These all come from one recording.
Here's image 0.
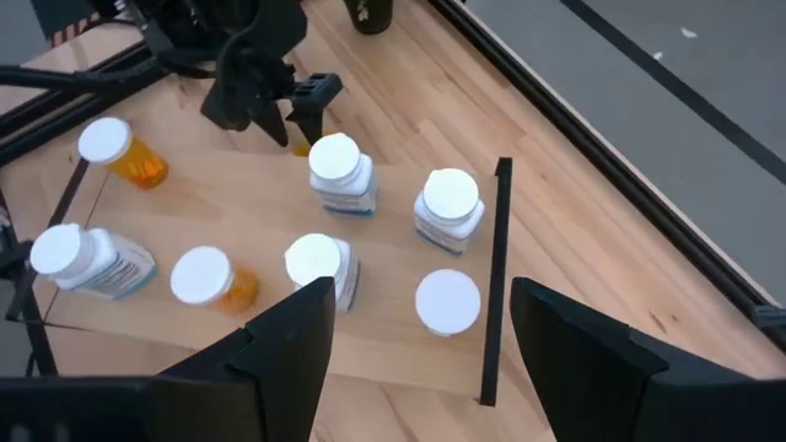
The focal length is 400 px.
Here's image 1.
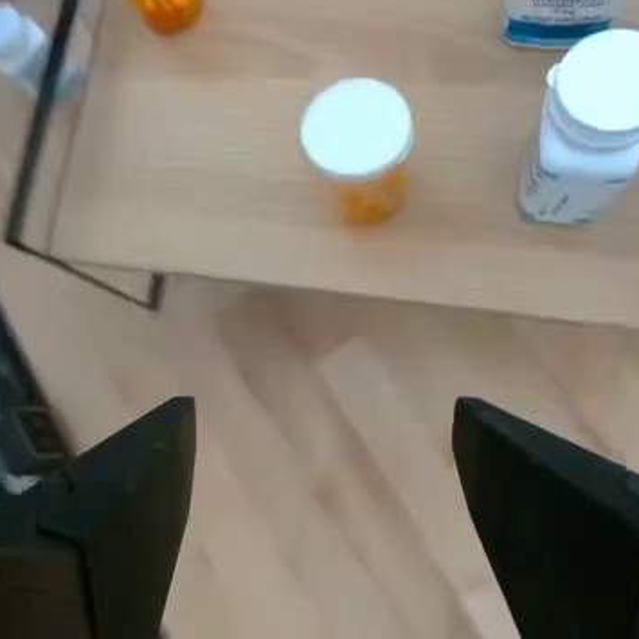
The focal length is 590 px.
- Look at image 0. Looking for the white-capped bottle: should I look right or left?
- left
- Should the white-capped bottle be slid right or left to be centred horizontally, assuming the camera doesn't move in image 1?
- right
